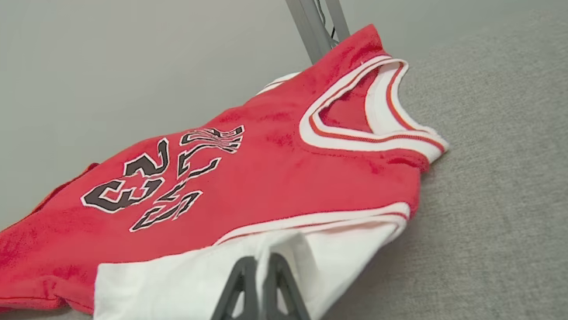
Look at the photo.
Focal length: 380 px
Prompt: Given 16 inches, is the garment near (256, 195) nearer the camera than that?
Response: Yes

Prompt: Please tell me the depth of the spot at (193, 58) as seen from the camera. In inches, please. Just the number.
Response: 26.0

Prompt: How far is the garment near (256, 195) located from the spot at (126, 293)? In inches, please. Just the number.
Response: 3.7

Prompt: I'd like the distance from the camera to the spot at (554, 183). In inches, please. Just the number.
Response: 6.3

